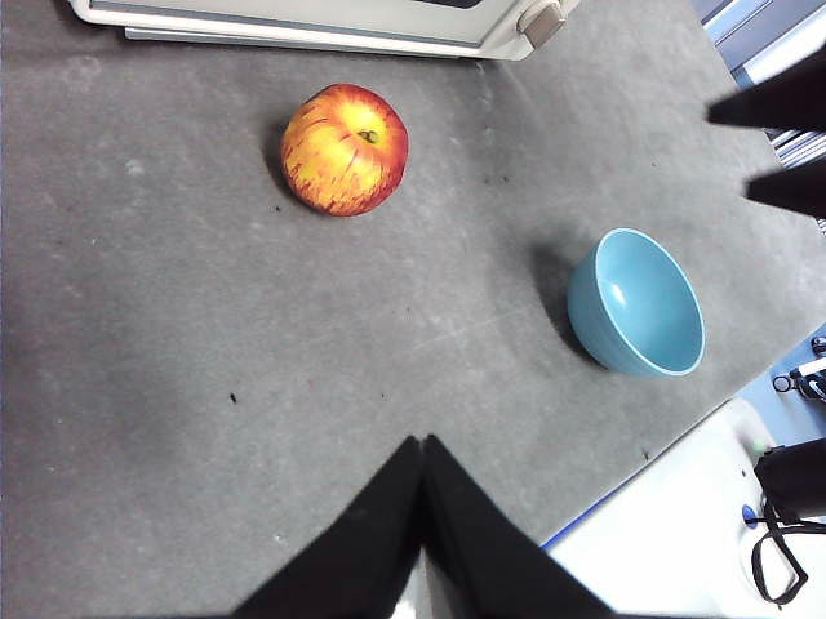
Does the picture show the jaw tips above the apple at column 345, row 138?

no

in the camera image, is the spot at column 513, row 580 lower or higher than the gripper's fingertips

lower

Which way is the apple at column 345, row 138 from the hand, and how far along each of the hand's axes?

1.7 in left, 1.8 in up, 9.3 in forward

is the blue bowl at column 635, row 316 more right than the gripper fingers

yes

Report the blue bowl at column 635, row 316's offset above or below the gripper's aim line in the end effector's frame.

4.4 in down

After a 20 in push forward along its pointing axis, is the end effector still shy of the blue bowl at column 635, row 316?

no

